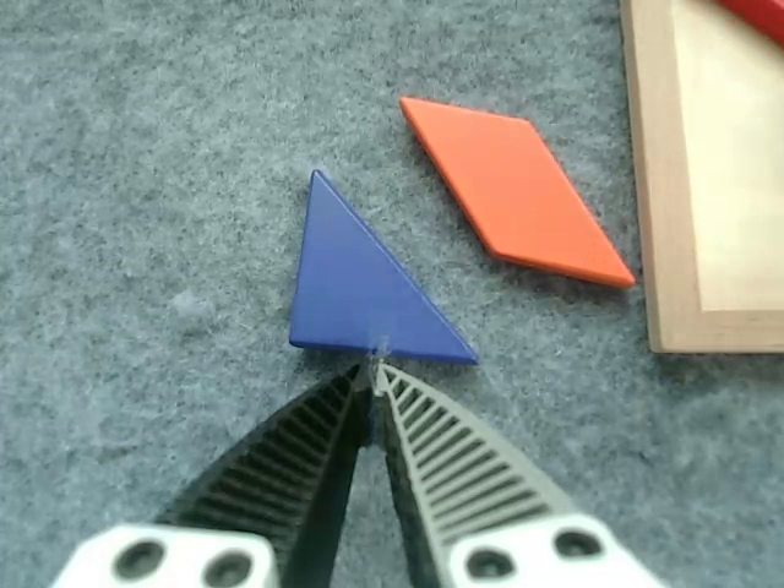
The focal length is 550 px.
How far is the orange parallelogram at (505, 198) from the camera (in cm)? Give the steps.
Real size ≈ 2.5 cm
Opposite edges: (470, 222), (558, 164)
Size in the image = √((558 - 470)² + (222 - 164)²) = 105 px
Depth = focal length × real size / size in the image = 550 × 2.5 / 105 = 13.1 cm
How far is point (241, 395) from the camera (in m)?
0.14
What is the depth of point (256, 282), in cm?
14.7
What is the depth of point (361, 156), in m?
0.15
